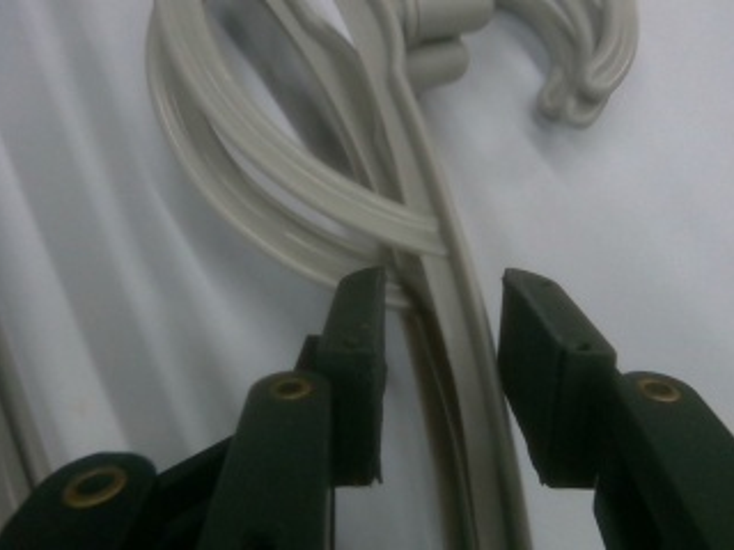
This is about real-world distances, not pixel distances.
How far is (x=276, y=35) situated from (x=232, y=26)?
0.53 inches

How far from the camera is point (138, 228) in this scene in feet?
0.451

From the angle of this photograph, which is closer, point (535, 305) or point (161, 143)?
point (535, 305)

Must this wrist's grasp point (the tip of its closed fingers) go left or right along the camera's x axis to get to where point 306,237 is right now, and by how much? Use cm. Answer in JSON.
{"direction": "left", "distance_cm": 2.9}

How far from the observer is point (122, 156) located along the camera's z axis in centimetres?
14.3

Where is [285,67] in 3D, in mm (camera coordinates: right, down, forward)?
(-25, -65, 156)

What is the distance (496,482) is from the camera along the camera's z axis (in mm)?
87

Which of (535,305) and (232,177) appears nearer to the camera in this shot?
(535,305)

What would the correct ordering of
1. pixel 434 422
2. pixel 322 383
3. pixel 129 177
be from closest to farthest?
pixel 322 383 → pixel 434 422 → pixel 129 177

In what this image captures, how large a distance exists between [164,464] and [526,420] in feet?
0.285

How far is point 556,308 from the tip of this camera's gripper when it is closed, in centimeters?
3.5

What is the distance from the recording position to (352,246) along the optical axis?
0.363 ft

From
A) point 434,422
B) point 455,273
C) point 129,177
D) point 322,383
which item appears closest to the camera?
point 322,383

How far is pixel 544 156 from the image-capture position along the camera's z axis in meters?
0.157

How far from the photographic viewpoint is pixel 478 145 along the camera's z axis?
156 millimetres

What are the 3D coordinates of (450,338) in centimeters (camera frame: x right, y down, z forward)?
(1.6, 1.2, 9.3)

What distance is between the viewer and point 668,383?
0.067m

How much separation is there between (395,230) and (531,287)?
28mm

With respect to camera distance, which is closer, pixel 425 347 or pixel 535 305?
pixel 535 305

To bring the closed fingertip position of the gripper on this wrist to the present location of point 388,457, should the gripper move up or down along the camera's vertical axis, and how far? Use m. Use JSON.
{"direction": "down", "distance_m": 0.039}

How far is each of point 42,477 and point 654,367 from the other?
15.2cm

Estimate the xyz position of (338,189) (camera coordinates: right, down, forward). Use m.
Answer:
(-0.005, -0.017, 0.099)

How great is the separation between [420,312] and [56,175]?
108 mm

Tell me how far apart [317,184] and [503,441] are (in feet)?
0.195

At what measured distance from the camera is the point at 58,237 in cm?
13.5

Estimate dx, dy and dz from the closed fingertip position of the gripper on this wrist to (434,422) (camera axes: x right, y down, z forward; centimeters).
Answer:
(0.1, 2.9, 0.8)

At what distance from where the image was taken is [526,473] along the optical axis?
4.64 inches
